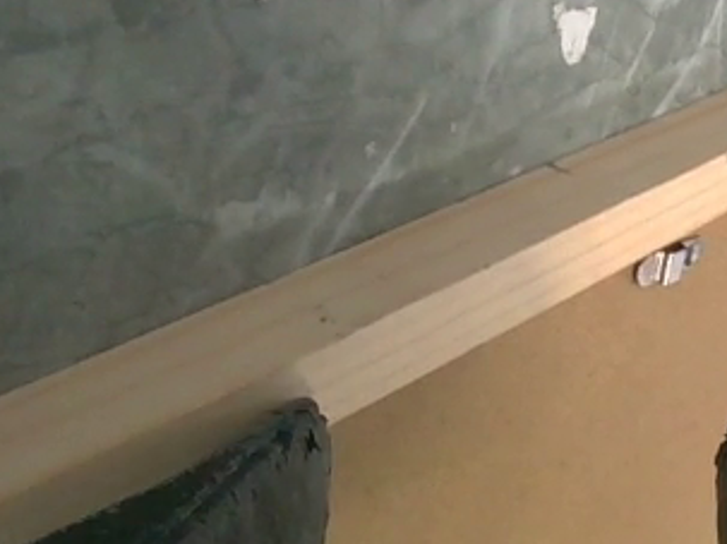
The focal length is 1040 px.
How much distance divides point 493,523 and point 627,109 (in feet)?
0.292

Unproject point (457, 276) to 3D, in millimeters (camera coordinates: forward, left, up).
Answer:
(163, -15, -1)

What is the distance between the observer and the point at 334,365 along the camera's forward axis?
0.154 meters

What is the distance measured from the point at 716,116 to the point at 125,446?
13.3 centimetres

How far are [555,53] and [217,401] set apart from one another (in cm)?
8.6

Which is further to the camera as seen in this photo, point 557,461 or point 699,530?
point 699,530

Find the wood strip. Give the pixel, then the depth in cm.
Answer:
[509, 262], 16.8 cm

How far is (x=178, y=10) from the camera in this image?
0.141 meters

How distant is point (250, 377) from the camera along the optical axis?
14.8 centimetres

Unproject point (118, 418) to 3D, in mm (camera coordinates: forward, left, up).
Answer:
(143, 31, -19)

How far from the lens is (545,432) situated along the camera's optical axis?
21.0 centimetres

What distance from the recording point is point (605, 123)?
198mm

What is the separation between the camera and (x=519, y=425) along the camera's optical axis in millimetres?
204

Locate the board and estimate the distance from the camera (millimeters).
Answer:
[581,535], 237 millimeters

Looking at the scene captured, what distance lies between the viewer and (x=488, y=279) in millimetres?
166

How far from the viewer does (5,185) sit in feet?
0.451

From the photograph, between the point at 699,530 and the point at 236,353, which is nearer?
the point at 236,353

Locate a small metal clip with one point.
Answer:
(665, 269)

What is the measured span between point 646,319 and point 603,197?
0.147 feet

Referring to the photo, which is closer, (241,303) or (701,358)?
(241,303)
